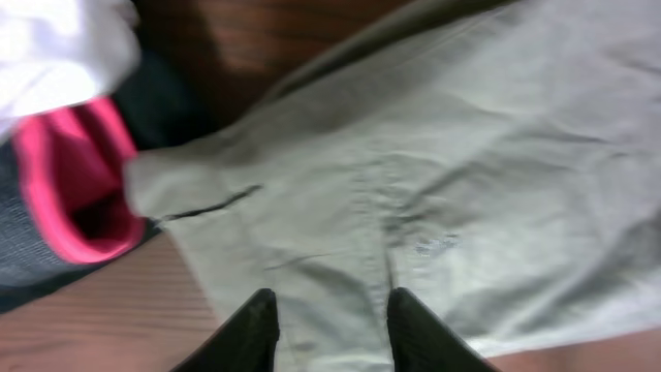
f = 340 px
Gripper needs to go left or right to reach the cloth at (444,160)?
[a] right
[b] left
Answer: [a] right
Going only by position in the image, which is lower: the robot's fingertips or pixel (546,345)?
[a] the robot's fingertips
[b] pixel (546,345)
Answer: [b] pixel (546,345)
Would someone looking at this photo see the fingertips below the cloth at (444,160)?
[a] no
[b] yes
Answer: [b] yes
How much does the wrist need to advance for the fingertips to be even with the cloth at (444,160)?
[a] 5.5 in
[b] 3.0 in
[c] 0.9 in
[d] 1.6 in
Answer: [a] 5.5 in
